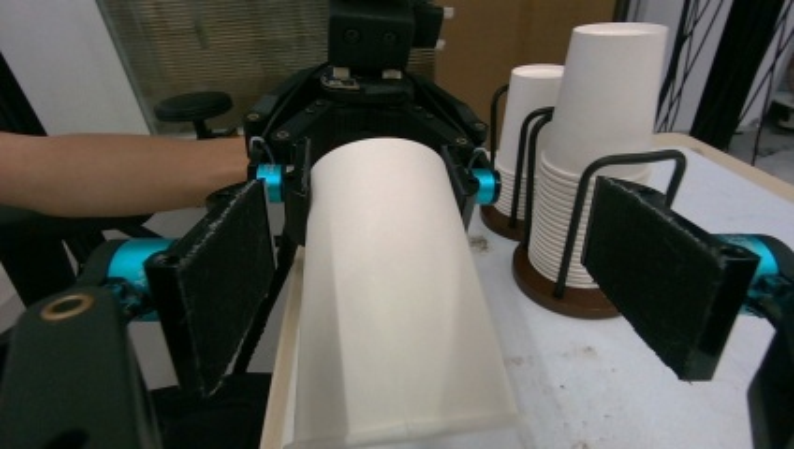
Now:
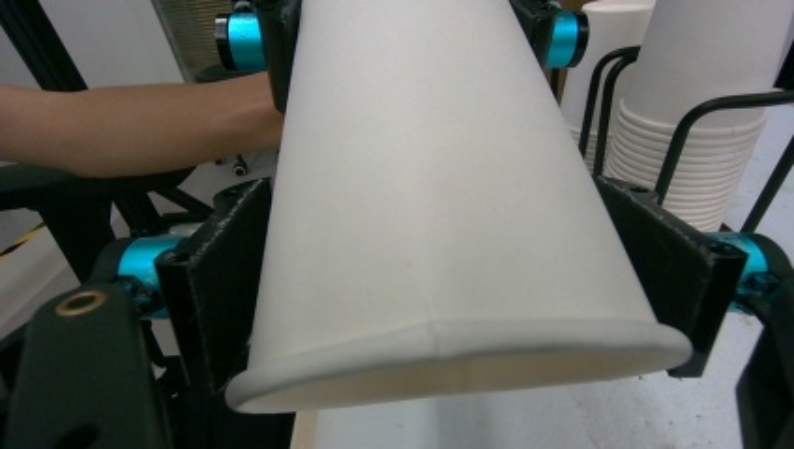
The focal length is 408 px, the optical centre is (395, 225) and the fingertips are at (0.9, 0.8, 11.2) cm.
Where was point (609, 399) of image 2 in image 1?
[536, 406]
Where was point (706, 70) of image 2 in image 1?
[601, 131]
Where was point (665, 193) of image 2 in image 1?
[576, 235]
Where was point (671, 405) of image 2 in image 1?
[585, 408]
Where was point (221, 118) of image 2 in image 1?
[201, 176]
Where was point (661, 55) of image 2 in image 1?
[568, 118]
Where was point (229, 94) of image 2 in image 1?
[209, 154]
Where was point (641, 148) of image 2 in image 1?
[558, 193]
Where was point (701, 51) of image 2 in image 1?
[595, 118]
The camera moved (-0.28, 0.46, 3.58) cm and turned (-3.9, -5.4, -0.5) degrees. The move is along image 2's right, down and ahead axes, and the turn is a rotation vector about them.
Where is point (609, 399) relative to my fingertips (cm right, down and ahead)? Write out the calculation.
Same point in image 1: (536, 406)
Lens distortion: small
With the camera's turn undone = (536, 406) rotated by (3.9, 5.4, 0.5) degrees = (574, 381)
Parallax in x = 574 - 609 = -35 px
Pixels from centre = 574 - 395 = 179 px
Depth = (focal length * move right - pixels from centre * move ahead) / parallax = (408 * (-0.28) - 179 * 3.58) / (-35) = (-114.24 - 640.82) / (-35) = -755.06 / (-35) = 21.6 cm
Right of the camera ~ 11.5 cm
Down from the camera ~ 9.3 cm
Offset = (right, down, depth) - fingertips = (11.5, 9.3, 21.6) - (0.9, 0.8, 11.2) = (10.6, 8.5, 10.4) cm
Would closing now pinch that exact spot? no
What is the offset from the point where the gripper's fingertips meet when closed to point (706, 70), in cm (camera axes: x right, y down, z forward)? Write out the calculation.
Same point in image 1: (601, 131)
Lens distortion: small
With the camera's turn undone = (601, 131) rotated by (3.9, 5.4, 0.5) degrees = (657, 97)
Parallax in x = 657 - 706 = -49 px
Pixels from centre = 657 - 395 = 262 px
Depth = (focal length * move right - pixels from centre * move ahead) / parallax = (408 * (-0.28) - 262 * 3.58) / (-49) = (-114.24 - 937.96) / (-49) = -1052.2 / (-49) = 21.5 cm
Right of the camera ~ 16.6 cm
Down from the camera ~ -8.3 cm
Offset = (right, down, depth) - fingertips = (16.6, -8.3, 21.5) - (0.9, 0.8, 11.2) = (15.7, -9.1, 10.3) cm
Would closing now pinch that exact spot? no
